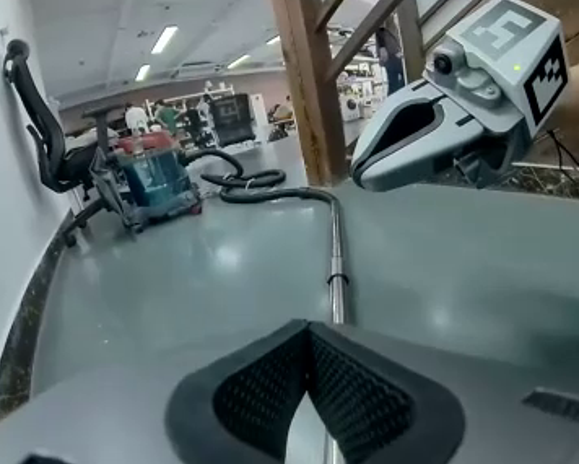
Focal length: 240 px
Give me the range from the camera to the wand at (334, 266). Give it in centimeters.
58.8 centimeters.
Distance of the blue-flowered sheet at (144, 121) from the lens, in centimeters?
I don't see a blue-flowered sheet.
